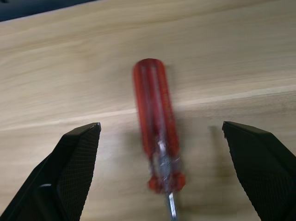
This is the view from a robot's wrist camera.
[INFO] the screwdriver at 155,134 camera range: 12.2cm
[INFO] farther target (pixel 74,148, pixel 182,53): pixel 182,53
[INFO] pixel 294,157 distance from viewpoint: 6.3cm
